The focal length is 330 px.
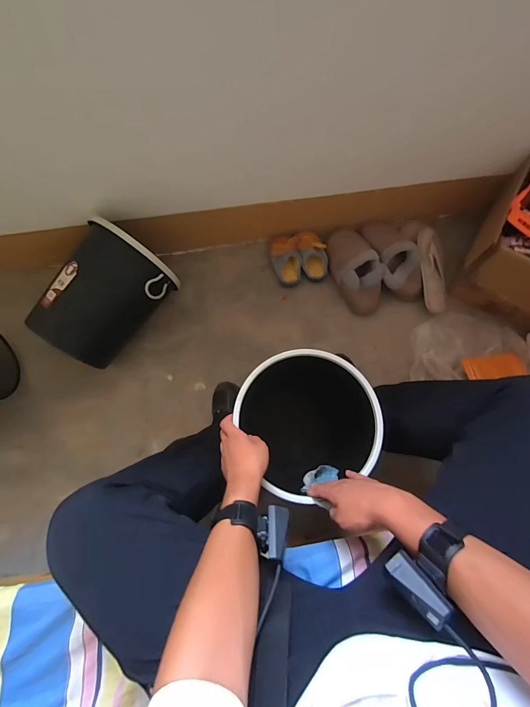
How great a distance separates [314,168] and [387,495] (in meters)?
0.798

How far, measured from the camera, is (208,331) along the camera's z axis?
946 mm

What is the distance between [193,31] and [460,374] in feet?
3.445

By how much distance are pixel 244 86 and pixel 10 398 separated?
1.008m

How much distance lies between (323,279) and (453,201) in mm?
474

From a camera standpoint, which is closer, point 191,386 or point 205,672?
point 205,672

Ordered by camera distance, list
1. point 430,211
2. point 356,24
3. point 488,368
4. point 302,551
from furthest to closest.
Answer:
point 430,211 > point 488,368 > point 356,24 > point 302,551

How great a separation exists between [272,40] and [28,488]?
122.9 cm

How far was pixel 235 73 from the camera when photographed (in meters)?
0.775

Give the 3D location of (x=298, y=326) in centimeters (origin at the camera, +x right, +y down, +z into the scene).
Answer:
(9.9, -7.9, 95.2)

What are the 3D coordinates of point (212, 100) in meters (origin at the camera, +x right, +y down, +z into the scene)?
(-0.129, -0.621, 0.805)

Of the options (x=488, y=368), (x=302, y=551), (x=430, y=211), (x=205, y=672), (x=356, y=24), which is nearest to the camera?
(x=205, y=672)

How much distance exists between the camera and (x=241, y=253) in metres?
1.012

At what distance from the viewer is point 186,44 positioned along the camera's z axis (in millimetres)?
750

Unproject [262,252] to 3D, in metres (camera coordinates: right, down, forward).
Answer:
(-0.008, -0.312, 1.014)

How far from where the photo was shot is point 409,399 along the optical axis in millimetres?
606

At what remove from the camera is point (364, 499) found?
0.447 m

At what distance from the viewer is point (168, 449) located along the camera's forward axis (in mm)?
716

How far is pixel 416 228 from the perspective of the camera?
3.202 feet

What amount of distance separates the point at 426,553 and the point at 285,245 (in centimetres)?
80.4

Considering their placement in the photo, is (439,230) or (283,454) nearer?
(283,454)

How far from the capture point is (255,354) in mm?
954

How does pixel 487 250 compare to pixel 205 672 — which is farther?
pixel 487 250
